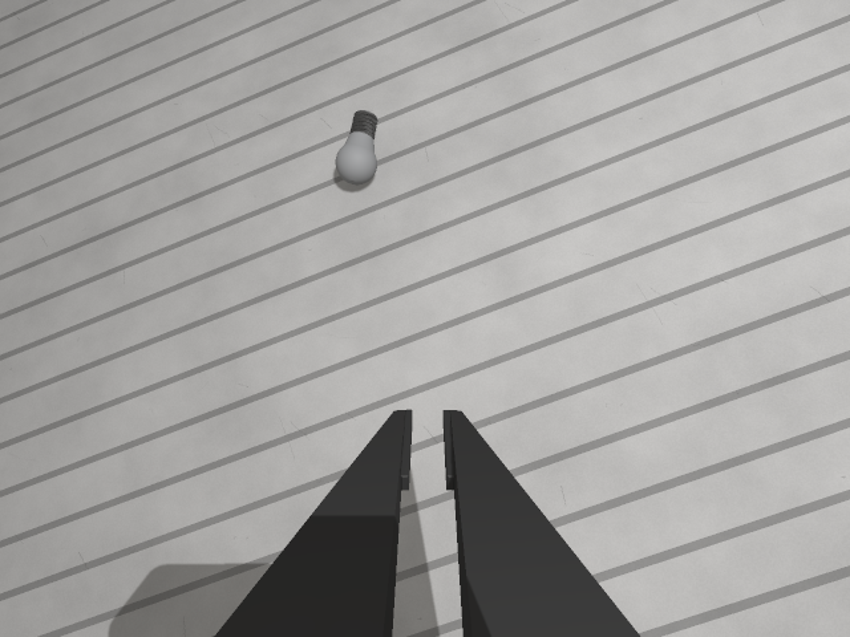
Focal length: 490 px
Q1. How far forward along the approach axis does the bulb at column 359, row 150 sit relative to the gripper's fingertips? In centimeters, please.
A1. About 14.2 centimeters.

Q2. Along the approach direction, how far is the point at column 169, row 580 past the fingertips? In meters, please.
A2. About 0.048 meters.

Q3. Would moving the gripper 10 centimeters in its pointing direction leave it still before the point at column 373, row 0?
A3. Yes.

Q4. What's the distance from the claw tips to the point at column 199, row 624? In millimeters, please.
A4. About 179 millimeters.

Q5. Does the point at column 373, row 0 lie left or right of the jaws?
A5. Left.

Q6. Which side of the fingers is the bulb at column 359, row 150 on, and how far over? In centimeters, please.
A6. Left: 3.6 centimeters.

